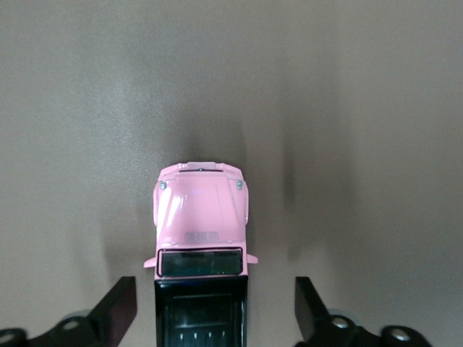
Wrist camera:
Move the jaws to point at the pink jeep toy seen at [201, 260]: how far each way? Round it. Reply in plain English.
Lining the jaws up with the pink jeep toy seen at [201, 260] requires a translation of 0 in left and 1 in up.

